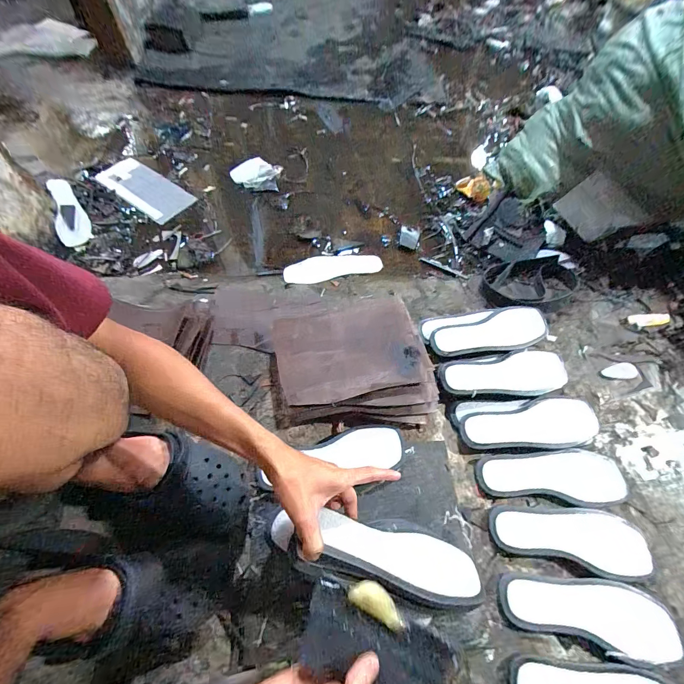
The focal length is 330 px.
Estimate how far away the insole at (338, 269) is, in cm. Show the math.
Edges: (282, 277), (381, 259)
Real span ≈ 25.1 cm
Span in the image = √((381 - 282)² + (277 - 259)²) = 101 px
Depth = focal length × real span / span in the image = 330 × 25.1 / 101 = 82.0 cm
